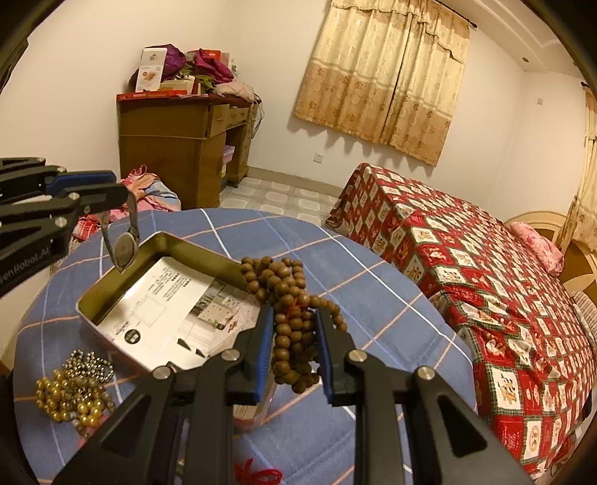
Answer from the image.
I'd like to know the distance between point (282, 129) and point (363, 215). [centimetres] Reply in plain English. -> Between point (282, 129) and point (363, 215), the distance is 140 centimetres.
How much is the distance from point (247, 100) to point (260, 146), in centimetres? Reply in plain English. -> A straight line from point (247, 100) to point (260, 146) would be 76 centimetres long.
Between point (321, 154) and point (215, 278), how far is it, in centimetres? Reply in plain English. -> Measured in 3D, the distance from point (215, 278) to point (321, 154) is 211 centimetres.
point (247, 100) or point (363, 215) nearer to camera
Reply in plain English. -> Comparing how far point (247, 100) and point (363, 215) are from the camera, the nearer is point (363, 215).
